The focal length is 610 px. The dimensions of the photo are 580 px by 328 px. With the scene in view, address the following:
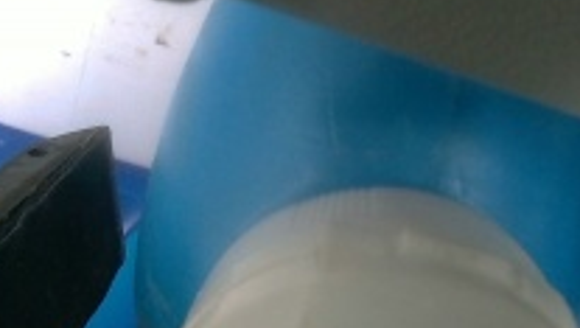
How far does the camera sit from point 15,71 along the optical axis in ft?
1.216

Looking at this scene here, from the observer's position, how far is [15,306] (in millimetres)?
76

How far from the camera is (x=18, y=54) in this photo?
1.203ft

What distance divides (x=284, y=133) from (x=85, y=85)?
320 mm

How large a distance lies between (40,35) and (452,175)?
1.122 ft

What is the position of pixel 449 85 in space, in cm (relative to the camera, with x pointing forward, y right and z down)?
(7.3, 1.9, -1.0)

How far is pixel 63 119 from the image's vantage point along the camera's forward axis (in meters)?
0.378

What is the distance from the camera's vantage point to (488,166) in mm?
73

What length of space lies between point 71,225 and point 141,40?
0.937 feet

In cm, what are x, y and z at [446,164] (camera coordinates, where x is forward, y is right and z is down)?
(7.3, 1.9, 0.0)

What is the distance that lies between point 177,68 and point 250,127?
0.958ft

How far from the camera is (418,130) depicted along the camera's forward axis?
0.073 m

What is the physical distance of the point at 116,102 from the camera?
14.59 inches

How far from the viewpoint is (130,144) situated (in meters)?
0.379

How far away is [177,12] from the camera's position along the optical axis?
0.348m

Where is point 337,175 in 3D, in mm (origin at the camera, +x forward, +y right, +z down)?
(73, 6, 1)
